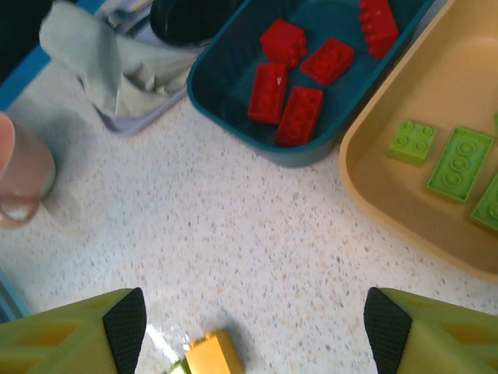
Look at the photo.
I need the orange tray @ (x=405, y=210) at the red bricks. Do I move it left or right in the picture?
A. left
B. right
A. left
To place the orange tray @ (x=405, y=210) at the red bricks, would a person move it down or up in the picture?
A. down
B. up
B. up
